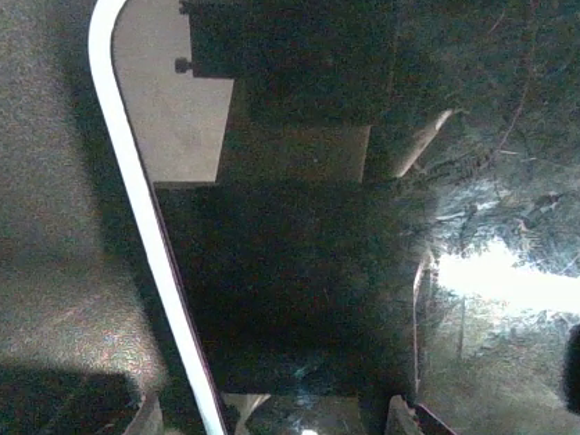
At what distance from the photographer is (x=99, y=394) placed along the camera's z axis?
0.090 m

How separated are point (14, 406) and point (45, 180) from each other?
0.116ft

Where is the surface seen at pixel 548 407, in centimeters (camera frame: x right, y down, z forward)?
(4.4, 3.3, 9.3)

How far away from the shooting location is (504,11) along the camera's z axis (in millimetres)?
77

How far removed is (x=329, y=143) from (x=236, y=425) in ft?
0.160

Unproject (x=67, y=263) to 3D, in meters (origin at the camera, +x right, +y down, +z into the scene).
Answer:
(-0.035, 0.007, 0.085)

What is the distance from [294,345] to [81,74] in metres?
0.054

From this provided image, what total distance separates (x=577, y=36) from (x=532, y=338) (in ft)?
0.154

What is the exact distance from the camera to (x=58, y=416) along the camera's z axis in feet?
0.280

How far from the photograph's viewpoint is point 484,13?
0.077 meters

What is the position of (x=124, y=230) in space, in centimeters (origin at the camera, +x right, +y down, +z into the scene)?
(-2.8, 0.2, 9.0)

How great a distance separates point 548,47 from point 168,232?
0.061m

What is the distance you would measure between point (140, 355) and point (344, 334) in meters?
0.036

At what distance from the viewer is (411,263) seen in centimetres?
8.5

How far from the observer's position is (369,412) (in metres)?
0.091

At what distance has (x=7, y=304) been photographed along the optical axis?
0.261 feet

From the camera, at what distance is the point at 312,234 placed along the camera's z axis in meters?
0.083

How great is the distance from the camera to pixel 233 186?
0.264 feet
